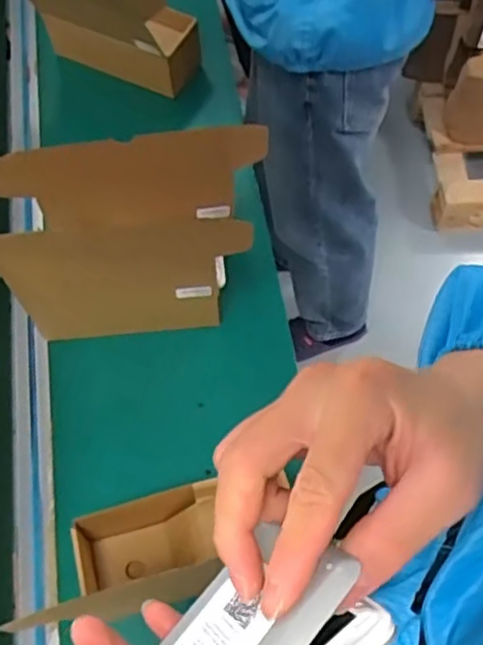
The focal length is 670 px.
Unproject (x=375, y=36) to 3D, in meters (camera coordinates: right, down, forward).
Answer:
(0.168, -0.357, 0.867)

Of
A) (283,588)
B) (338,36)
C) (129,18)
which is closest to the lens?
(283,588)

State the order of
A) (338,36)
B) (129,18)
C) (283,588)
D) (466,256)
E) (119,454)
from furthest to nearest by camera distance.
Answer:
(466,256) → (129,18) → (338,36) → (119,454) → (283,588)

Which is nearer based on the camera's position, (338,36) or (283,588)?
(283,588)

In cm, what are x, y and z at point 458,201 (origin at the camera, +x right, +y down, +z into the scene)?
(59.5, -33.0, 186.8)

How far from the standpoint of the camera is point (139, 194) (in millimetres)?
764

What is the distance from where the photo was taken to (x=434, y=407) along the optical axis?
28.5cm

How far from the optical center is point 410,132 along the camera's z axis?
6.642ft

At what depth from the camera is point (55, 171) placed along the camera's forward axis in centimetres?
70.8

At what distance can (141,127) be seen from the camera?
1.101 m

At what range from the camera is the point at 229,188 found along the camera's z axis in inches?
31.18

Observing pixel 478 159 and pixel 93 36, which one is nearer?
pixel 93 36

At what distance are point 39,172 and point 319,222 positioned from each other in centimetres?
68.1

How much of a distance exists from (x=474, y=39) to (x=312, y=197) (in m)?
0.961

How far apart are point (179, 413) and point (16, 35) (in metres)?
0.707

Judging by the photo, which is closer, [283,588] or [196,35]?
[283,588]

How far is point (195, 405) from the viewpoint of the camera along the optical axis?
790mm

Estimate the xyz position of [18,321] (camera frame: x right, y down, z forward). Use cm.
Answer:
(-28.7, -0.1, 86.9)

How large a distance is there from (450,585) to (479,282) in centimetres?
17.0

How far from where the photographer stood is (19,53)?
1.087 meters

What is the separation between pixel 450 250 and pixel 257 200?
1.065m

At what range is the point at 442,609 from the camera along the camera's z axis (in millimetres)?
380

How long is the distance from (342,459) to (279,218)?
1.051 meters
